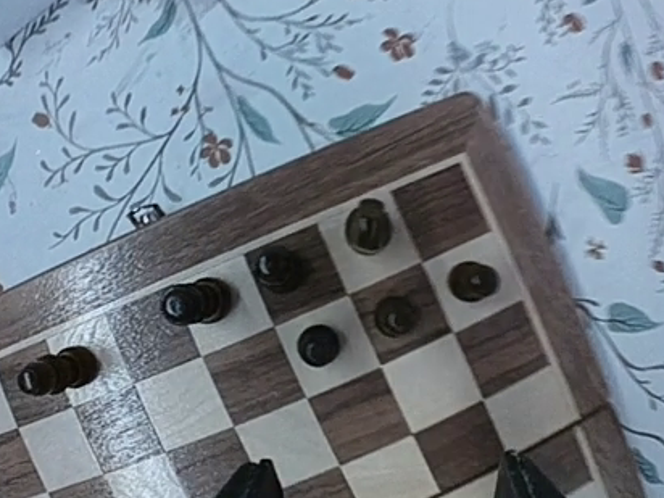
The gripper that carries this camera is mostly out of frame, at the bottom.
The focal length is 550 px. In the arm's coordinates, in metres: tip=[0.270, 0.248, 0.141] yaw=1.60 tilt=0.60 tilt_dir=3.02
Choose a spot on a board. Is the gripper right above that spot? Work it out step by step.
Board: pixel (79, 482)
Spot straight below the gripper: (354, 388)
Error right in the picture ≈ -0.114 m
Error up in the picture ≈ -0.044 m
Picture right, in the arm's axes = (cos(yaw), sin(yaw)) = (cos(1.60), sin(1.60)) = (-0.029, 1.000)
Picture up, in the arm's axes = (-sin(yaw), cos(yaw)) = (-1.000, -0.029)
Move = error right × picture right + error up × picture up = -0.114 × (-0.029, 1.000) + (-0.044) × (-1.000, -0.029) = (0.047, -0.113) m
Goal = tip + move = (0.270, 0.248) + (0.047, -0.113) = (0.317, 0.135) m
Length of the move = √(0.047² + (-0.113)²) = 0.122 m
Lined up (within 0.02 m)? 0.122 ≥ 0.02, so no
